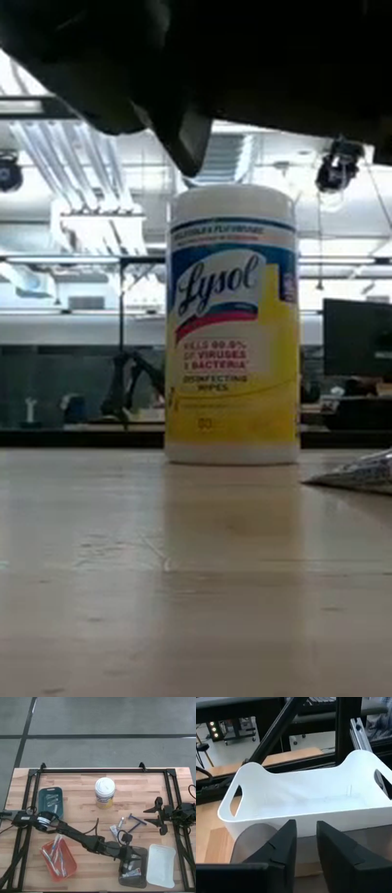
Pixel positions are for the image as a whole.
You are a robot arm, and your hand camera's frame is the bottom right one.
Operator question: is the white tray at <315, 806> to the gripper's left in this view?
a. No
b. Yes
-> a. No
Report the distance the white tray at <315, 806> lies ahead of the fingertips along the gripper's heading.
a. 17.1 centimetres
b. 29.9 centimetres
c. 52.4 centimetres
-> a. 17.1 centimetres
